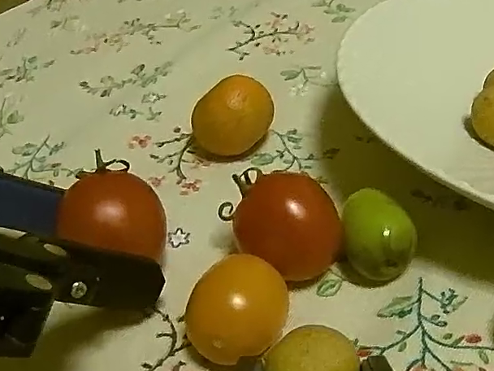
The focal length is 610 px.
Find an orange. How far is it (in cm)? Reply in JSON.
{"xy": [233, 114], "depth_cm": 25.4}
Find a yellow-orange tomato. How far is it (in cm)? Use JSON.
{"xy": [237, 309], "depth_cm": 17.6}
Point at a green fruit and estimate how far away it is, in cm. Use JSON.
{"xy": [379, 234], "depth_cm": 20.3}
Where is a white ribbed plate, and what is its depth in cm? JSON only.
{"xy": [398, 59], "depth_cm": 27.2}
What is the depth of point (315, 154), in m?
0.270
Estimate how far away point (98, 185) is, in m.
0.194
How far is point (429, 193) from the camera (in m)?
0.244
